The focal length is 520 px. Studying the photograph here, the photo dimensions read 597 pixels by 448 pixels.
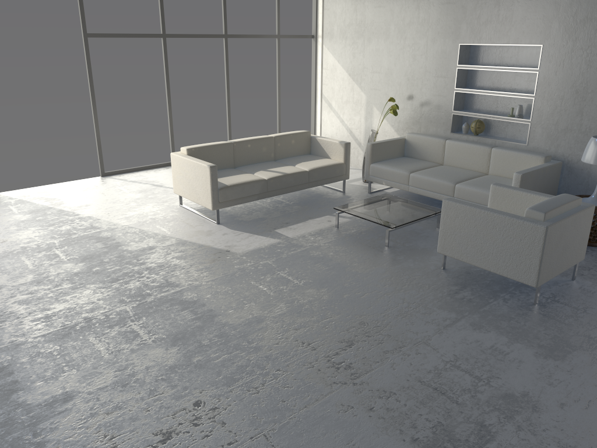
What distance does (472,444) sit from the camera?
234cm

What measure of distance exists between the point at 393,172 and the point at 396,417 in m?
3.59

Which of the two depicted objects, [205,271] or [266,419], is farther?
[205,271]

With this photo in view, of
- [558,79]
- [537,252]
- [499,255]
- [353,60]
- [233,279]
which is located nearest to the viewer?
[537,252]

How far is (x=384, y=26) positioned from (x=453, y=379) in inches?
193

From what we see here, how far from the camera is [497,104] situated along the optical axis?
5740mm

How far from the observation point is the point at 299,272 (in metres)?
4.04

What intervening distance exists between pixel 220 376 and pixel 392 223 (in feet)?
7.62

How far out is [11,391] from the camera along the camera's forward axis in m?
2.68

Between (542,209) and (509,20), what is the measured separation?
8.81ft

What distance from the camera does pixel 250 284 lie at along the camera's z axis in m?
3.84

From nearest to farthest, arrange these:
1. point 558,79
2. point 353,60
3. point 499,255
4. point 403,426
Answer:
point 403,426 → point 499,255 → point 558,79 → point 353,60

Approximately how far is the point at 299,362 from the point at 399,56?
182 inches

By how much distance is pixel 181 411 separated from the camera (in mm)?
2538

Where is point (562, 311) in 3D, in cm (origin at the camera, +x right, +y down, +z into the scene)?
(178, 59, 349)

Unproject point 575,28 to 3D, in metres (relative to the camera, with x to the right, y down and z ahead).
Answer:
(2.56, -1.80, 4.77)

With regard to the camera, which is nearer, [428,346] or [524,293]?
[428,346]

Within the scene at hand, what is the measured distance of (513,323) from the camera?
3.34 meters

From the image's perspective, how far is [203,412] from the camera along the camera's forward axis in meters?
2.53

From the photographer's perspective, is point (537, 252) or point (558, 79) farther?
point (558, 79)

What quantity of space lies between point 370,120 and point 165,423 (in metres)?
5.28

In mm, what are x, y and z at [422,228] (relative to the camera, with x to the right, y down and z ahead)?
(1197, 42, 4995)

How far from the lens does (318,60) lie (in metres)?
8.50
